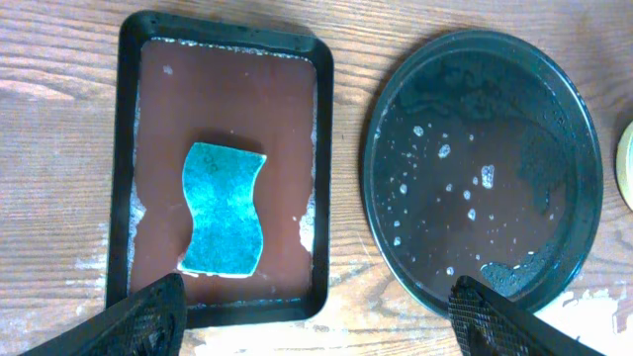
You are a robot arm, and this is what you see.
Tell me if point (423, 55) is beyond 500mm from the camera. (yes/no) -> no
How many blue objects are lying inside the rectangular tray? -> There is one blue object in the rectangular tray.
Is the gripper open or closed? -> The gripper is open.
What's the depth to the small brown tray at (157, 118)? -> about 299mm
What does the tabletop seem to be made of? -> Wood
